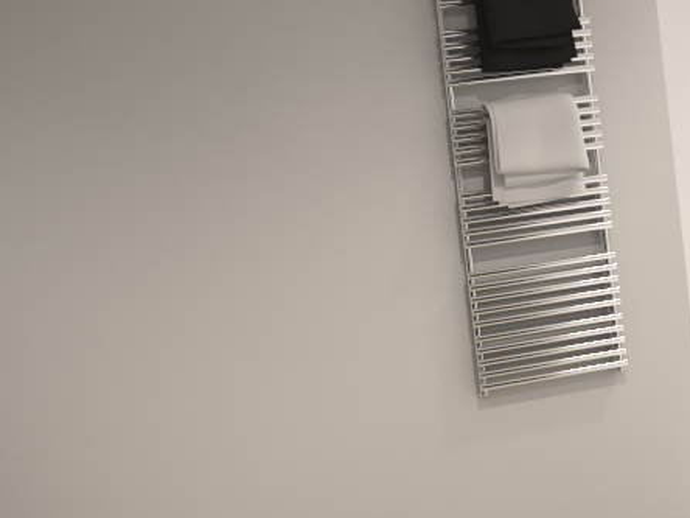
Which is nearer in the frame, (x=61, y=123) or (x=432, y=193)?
(x=61, y=123)

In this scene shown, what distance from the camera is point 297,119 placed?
3.81m

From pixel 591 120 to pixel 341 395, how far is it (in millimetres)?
1090

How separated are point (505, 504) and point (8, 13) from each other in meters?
1.98

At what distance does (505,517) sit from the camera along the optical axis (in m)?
4.08

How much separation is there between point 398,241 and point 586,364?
700 millimetres

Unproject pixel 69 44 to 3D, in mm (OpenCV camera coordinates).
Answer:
(-730, -568, 3586)

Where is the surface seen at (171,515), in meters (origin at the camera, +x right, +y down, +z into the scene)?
(-0.47, 0.69, 3.74)

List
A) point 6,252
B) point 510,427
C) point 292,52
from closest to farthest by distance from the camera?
point 6,252, point 292,52, point 510,427

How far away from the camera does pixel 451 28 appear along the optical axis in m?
3.96

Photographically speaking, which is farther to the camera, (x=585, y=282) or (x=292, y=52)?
(x=585, y=282)

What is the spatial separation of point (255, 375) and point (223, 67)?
0.85 meters

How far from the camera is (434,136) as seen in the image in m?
3.96

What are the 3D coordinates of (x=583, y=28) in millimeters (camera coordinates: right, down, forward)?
(699, -678, 4076)

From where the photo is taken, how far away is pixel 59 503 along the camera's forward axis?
3633 millimetres

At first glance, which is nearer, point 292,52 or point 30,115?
point 30,115

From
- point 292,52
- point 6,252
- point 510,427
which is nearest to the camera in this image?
point 6,252

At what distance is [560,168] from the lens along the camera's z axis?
13.0ft

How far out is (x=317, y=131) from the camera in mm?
3835

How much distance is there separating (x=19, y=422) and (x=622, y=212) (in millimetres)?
1864

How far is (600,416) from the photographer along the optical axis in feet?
13.7

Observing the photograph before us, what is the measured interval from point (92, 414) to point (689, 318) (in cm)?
183

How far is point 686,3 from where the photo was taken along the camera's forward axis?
20.5 feet
